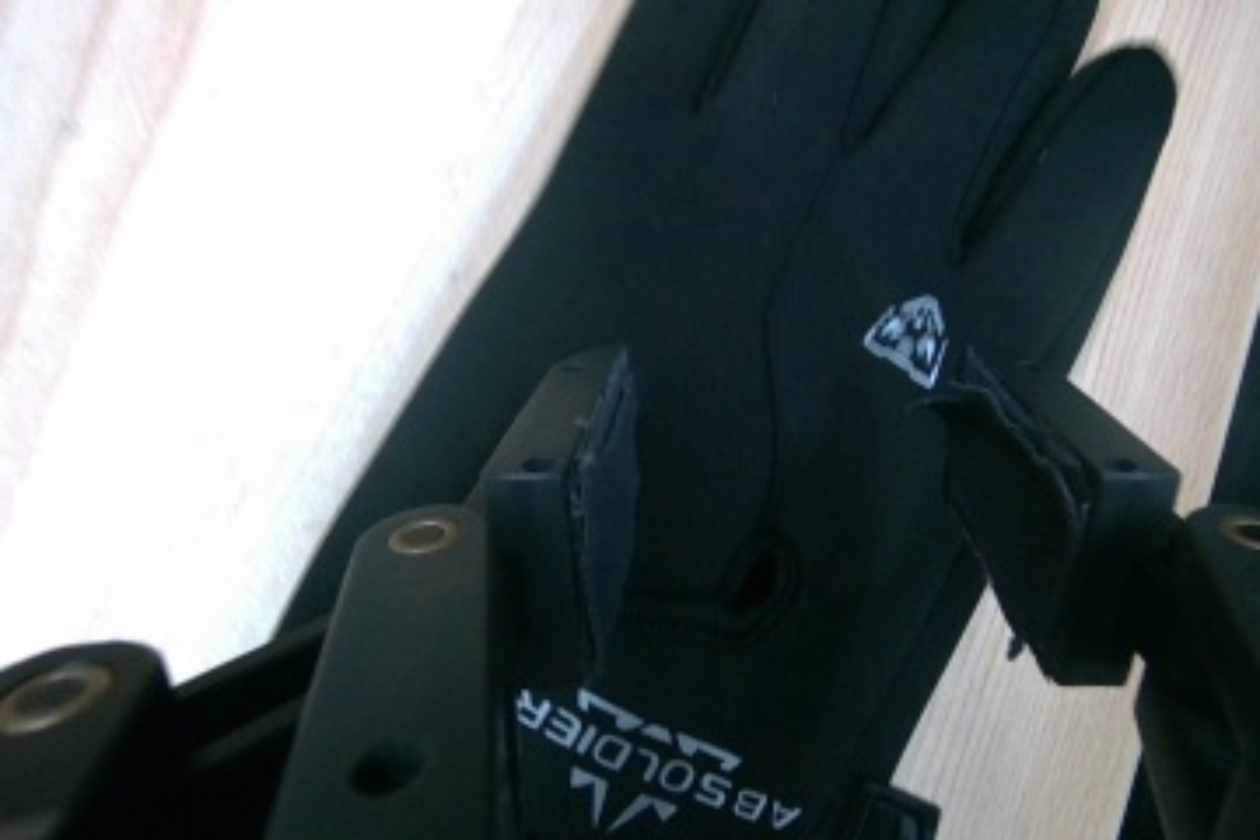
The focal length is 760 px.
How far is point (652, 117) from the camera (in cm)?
14.4
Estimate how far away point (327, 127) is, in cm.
14.4
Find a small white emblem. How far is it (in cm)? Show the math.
Position in the image: (908, 330)
Opposite edges: (883, 313), (944, 353)
Span in pixels = √((944 - 883)² + (353 - 313)²) = 73 px
Real span ≈ 1.4 cm
Distance from the camera = focal length × real span / span in pixels = 760 × 1.4 / 73 = 14.6 cm
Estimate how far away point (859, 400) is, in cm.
13.4
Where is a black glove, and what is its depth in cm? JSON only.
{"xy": [841, 225], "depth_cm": 14.6}
